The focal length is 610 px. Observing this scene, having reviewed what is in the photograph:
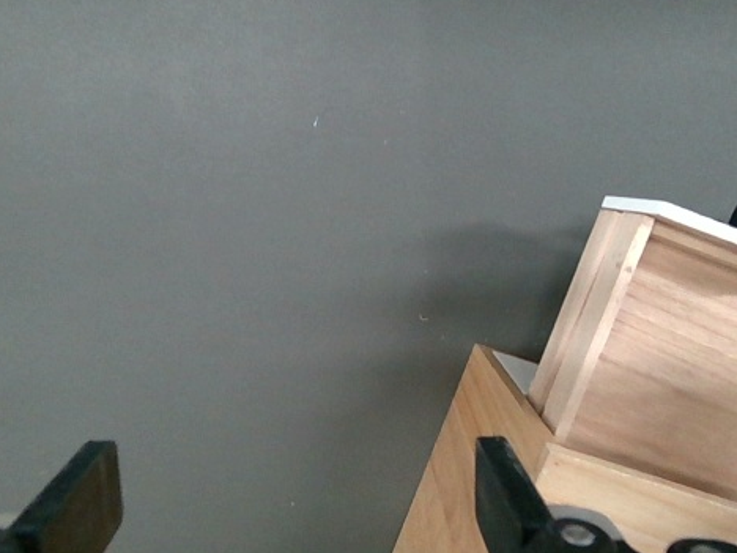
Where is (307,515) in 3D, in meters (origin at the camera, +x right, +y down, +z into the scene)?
(-0.062, 0.240, 0.622)

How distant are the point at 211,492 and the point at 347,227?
0.980 feet

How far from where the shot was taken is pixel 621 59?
53.9 cm

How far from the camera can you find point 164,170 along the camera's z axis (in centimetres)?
54.1

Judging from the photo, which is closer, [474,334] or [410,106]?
[410,106]

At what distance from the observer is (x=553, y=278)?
1.903 feet

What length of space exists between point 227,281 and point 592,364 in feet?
1.06

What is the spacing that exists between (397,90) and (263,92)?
0.389ft

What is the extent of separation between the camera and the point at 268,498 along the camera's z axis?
0.62 metres

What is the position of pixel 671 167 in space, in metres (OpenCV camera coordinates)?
(0.276, -0.099, 0.563)

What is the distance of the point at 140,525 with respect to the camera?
0.62m

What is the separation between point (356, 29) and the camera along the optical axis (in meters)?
0.52

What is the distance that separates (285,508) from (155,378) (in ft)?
0.61

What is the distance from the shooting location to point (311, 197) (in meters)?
0.55

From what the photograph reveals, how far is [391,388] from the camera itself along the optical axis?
23.46 inches

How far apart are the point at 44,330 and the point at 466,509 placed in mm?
414

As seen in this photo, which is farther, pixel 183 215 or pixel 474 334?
pixel 474 334

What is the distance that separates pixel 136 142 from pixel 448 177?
0.28m

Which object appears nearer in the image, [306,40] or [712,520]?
[712,520]

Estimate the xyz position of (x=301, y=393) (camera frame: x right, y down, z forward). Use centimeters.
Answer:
(-6.5, 11.2, 59.3)

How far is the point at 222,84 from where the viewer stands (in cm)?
52.7
